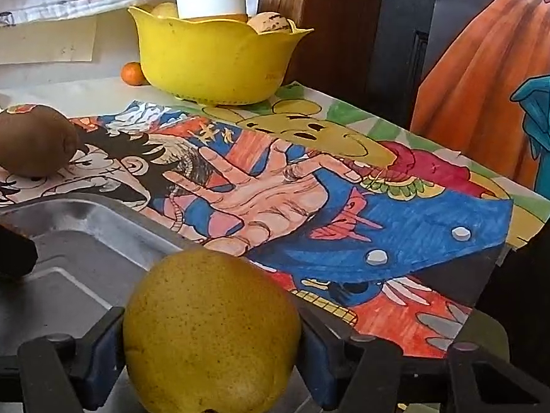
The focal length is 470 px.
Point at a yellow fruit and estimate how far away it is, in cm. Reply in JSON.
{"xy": [211, 335], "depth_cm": 11.0}
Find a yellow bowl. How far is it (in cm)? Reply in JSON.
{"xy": [204, 61], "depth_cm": 48.2}
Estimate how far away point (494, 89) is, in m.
0.626
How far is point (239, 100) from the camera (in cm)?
51.6
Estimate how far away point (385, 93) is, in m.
0.773
